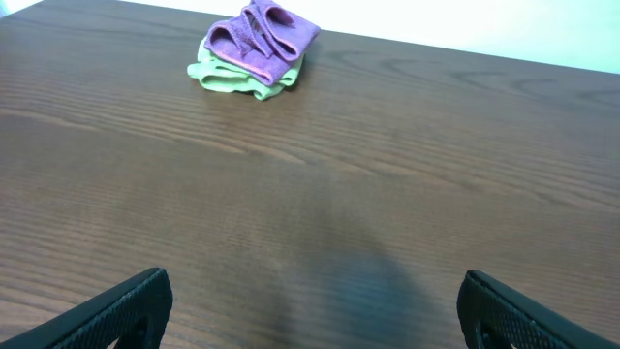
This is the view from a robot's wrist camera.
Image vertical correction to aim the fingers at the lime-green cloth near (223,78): Up
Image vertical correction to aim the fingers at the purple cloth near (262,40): Up
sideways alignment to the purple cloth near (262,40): Left 58 mm
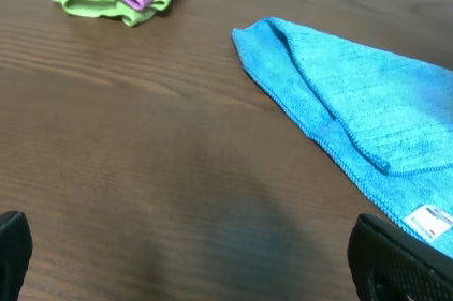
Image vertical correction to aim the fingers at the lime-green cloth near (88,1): Up
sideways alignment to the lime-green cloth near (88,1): Left 106 mm
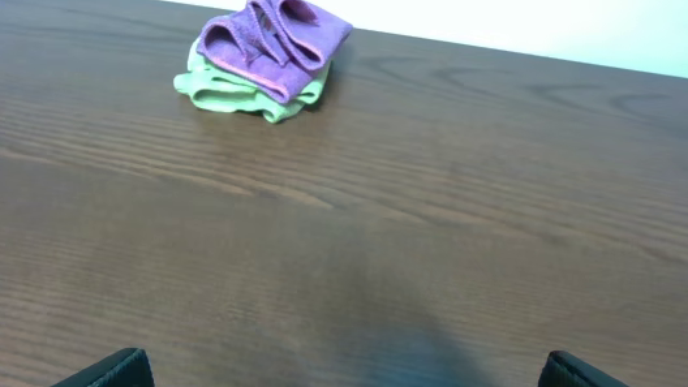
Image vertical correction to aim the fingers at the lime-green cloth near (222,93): Up
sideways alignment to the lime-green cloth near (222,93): Left 107 mm
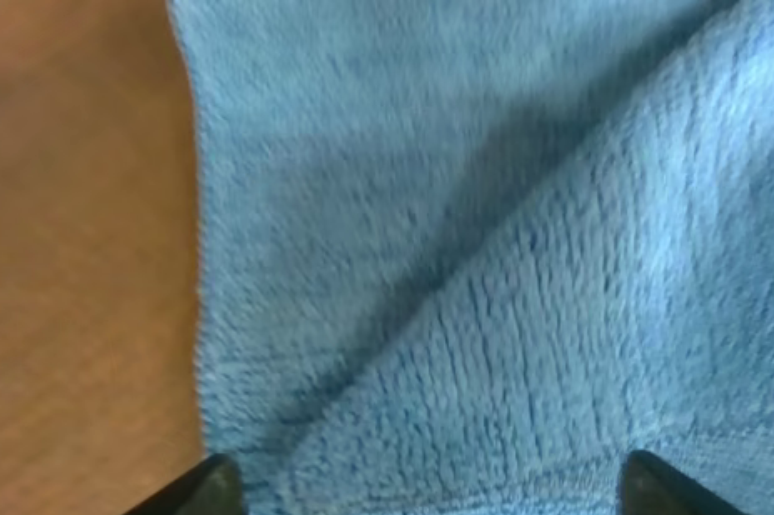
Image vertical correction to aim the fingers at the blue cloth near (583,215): Up
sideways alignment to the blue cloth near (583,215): Right 34 mm
